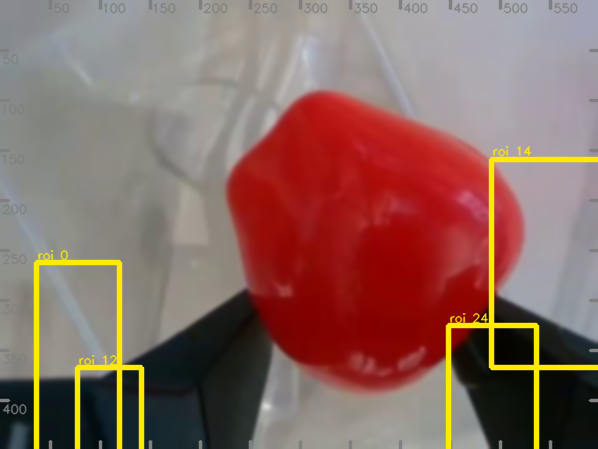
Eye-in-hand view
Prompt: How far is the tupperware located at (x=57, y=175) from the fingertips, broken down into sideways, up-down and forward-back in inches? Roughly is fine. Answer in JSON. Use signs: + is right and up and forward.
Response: {"right_in": -4, "up_in": 1, "forward_in": 2}

